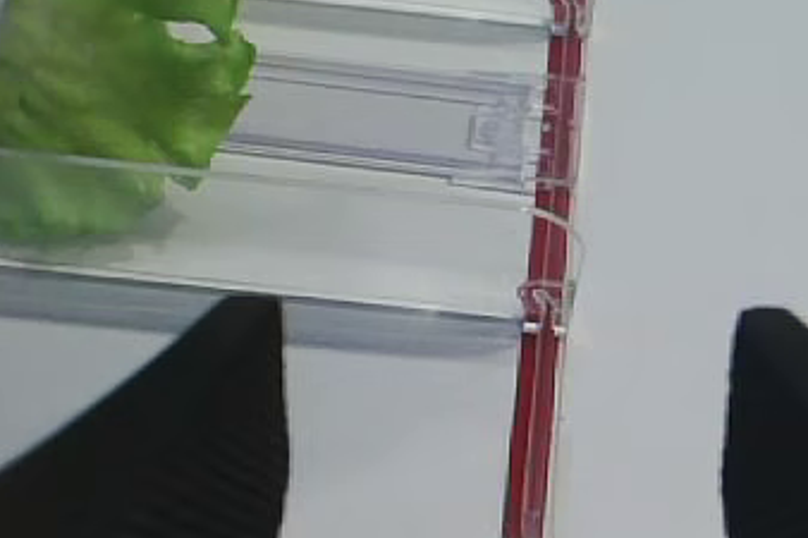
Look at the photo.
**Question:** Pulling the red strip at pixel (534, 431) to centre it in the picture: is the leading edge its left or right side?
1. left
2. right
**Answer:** 1.

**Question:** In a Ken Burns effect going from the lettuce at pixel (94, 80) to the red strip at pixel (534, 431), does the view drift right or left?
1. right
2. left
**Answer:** 1.

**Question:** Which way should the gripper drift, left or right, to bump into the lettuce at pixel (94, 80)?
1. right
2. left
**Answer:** 2.

